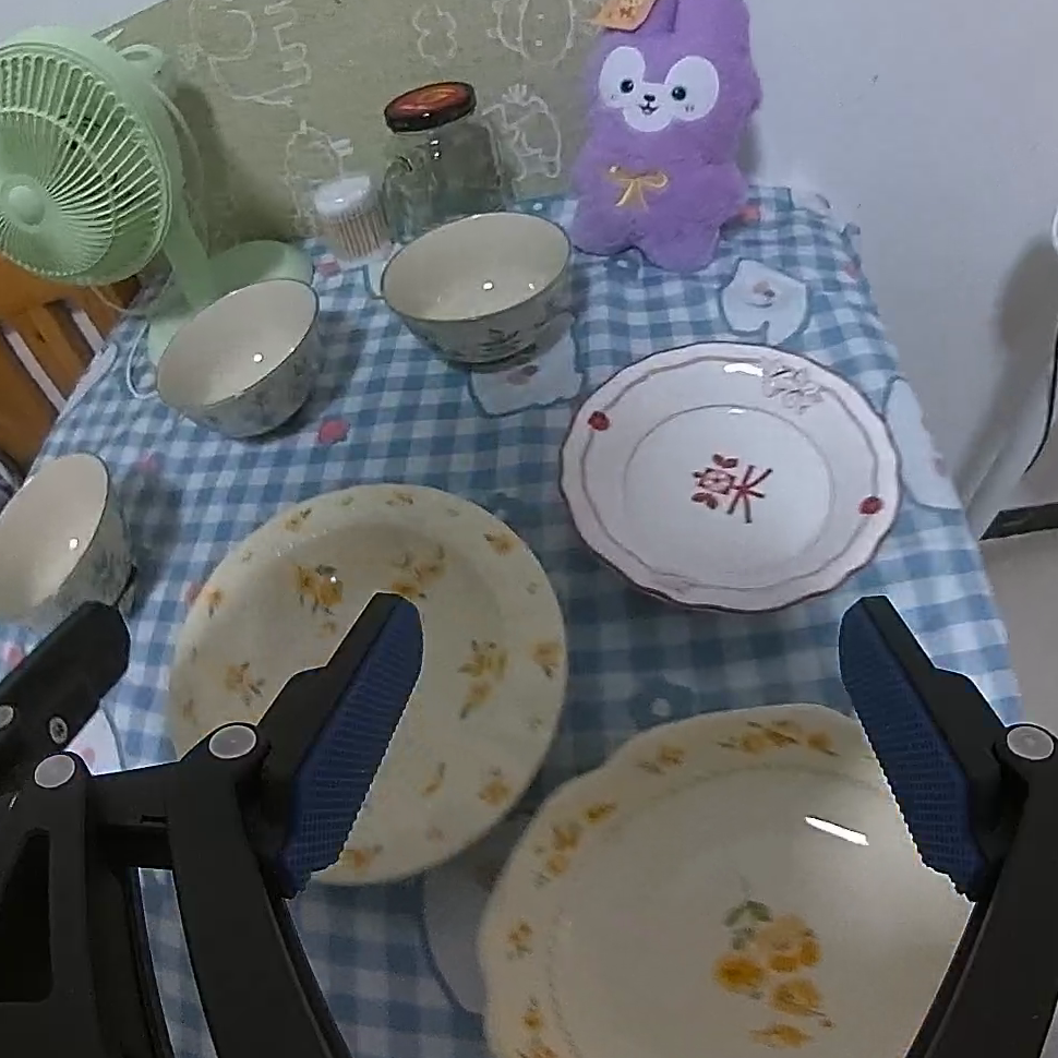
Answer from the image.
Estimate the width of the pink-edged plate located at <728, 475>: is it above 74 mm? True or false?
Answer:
True
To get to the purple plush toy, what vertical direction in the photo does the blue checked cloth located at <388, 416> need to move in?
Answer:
up
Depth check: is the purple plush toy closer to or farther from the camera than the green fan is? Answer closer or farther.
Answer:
farther
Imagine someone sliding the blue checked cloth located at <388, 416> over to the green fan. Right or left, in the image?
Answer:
left
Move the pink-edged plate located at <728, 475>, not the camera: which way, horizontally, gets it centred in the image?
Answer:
left
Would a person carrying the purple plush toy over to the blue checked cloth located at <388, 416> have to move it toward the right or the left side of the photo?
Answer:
left
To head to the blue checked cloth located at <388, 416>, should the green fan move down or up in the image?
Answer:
down
